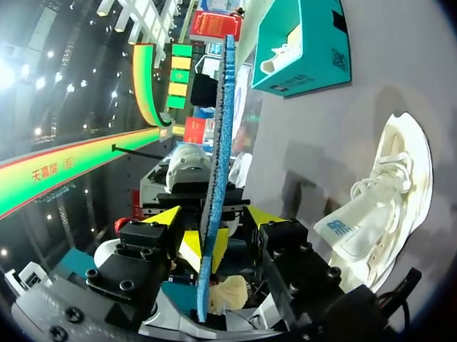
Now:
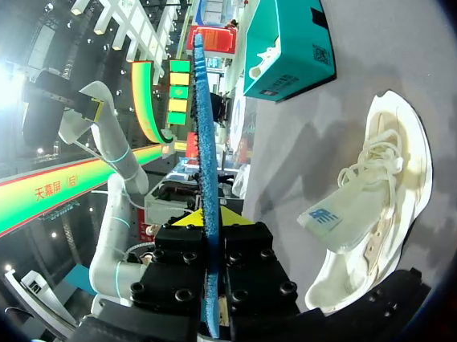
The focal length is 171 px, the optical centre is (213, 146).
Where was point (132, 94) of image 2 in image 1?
[132, 76]
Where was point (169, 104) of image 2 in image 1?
[169, 88]
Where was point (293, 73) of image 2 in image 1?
[309, 74]
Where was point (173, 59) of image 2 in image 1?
[175, 43]
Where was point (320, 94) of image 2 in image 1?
[332, 97]
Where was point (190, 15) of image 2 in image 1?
[196, 0]
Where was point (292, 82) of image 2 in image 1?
[306, 81]
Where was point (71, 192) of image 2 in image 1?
[67, 174]
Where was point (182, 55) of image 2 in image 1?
[185, 40]
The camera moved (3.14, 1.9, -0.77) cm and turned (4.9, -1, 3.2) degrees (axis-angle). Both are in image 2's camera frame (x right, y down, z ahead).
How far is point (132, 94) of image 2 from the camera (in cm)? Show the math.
Match in image 1: (132, 76)
Lens distortion: too large to triangulate
Depth ≈ 710.0 cm
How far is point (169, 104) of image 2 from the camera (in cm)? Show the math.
Match in image 1: (169, 88)
Lens distortion: small
Corrected for the turn = (169, 88) rotated by (-4.9, 1, -3.2) degrees = (171, 106)
Parallax in x = 171 - 169 = 2 px, too small to triangulate
Depth ≈ 755.6 cm
